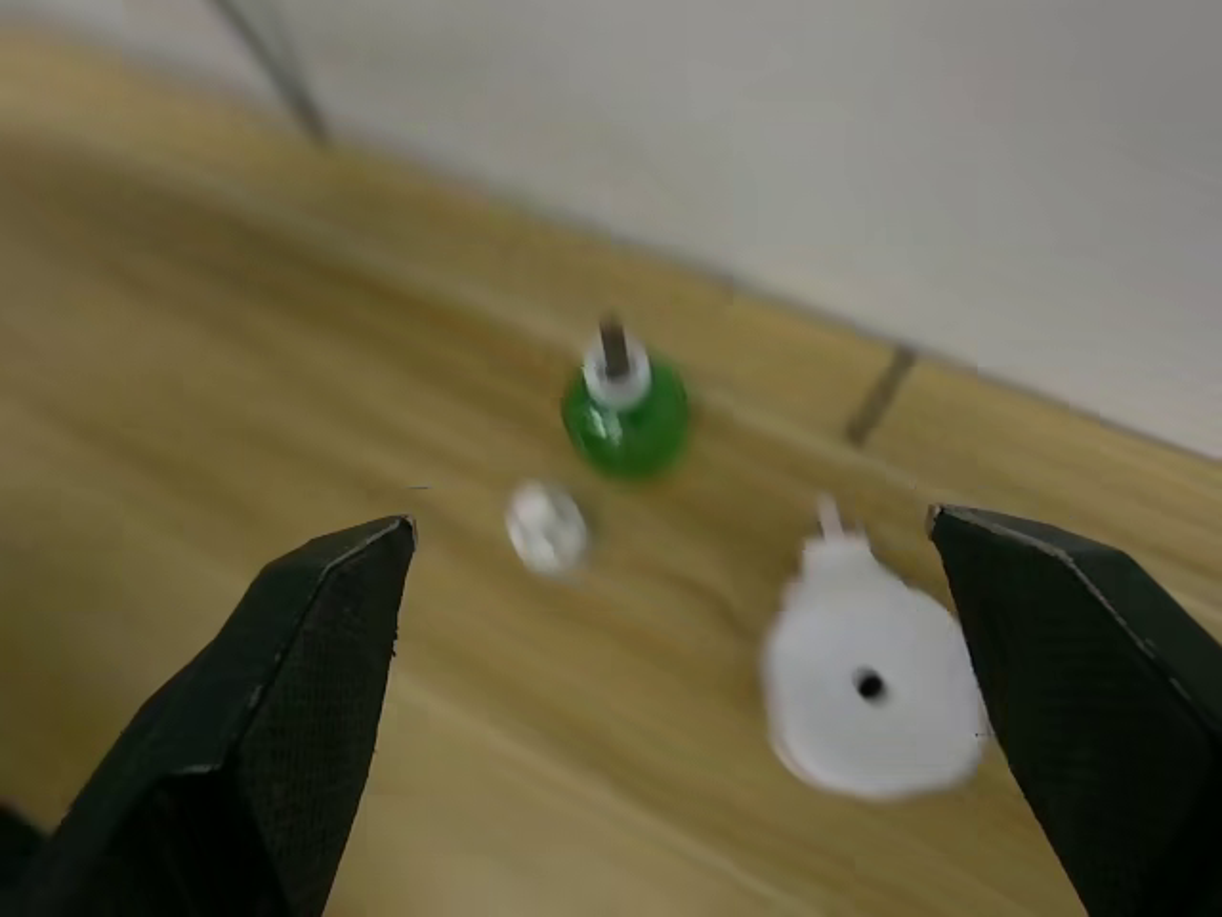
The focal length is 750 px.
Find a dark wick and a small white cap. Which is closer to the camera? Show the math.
Dark wick: pixel (613, 333), depth ≈ 21.8 cm
Small white cap: pixel (545, 524), depth ≈ 25.3 cm
Comparison: 21.8 < 25.3
Closer to the camera: dark wick
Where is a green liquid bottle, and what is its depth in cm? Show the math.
Position in the image: (625, 402)
Edges: (585, 457), (661, 364)
Apparent size = √((661 - 585)² + (457 - 364)²) = 120 px
Actual size ≈ 3.9 cm
Distance from the camera = focal length × actual size / apparent size = 750 × 3.9 / 120 = 24.4 cm
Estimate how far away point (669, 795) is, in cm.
23.8
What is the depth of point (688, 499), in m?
0.27
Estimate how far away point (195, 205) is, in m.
0.34
